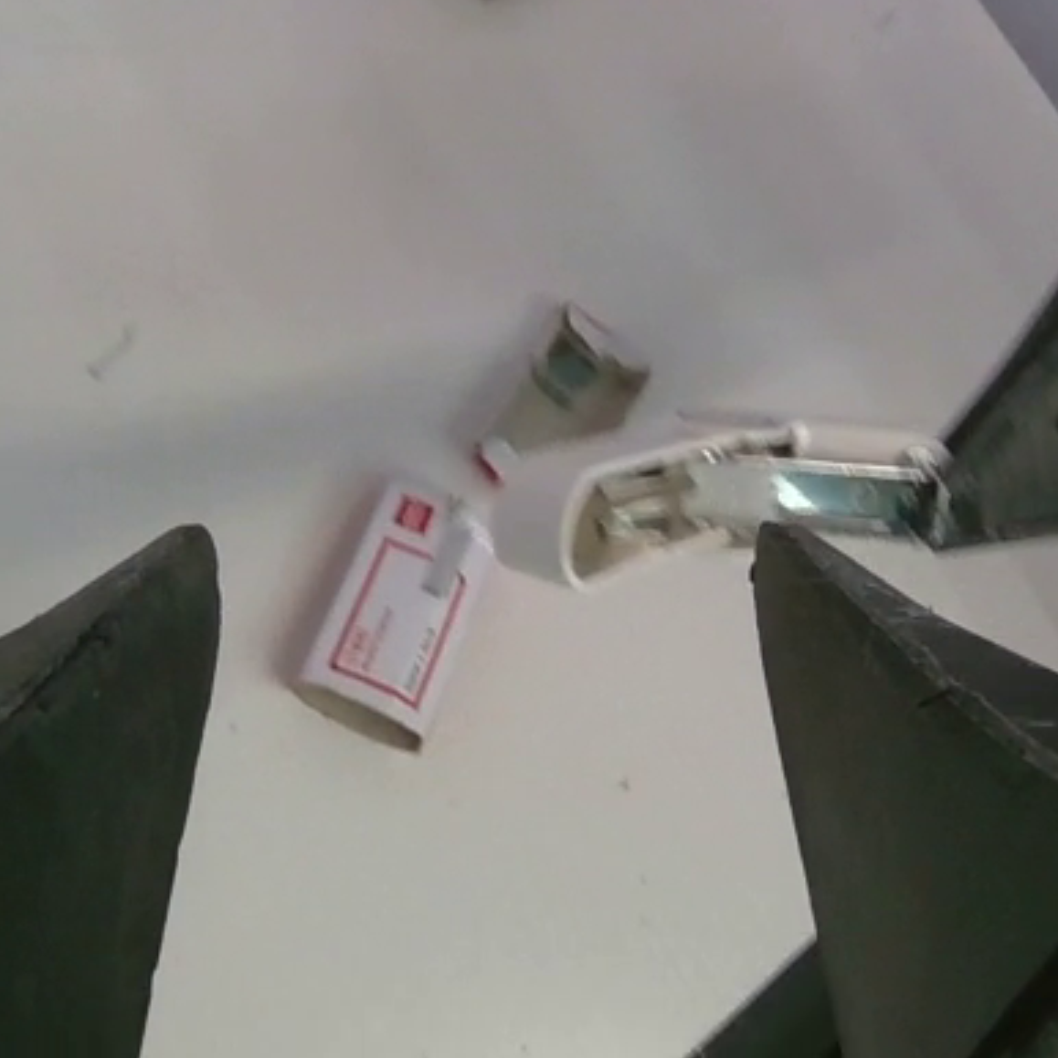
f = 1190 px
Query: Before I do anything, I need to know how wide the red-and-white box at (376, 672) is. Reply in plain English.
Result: Roughly 0.03 m.
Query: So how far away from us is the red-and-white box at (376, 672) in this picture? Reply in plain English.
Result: Around 0.31 m.
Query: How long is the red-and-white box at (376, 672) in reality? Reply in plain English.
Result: I'd put the red-and-white box at (376, 672) at 0.07 m.
